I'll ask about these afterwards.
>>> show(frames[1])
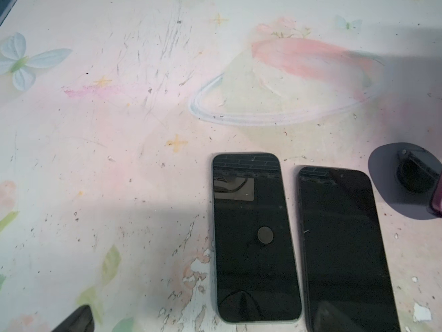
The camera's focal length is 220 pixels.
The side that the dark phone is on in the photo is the right.
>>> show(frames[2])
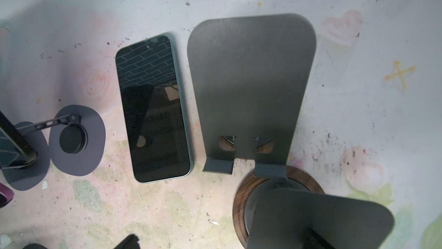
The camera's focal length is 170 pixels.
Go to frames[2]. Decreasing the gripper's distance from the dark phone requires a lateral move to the left.
